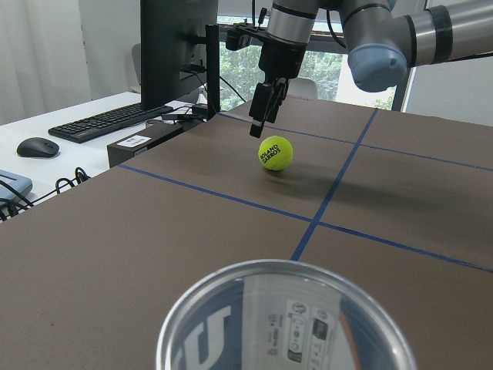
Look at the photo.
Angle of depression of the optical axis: 28°
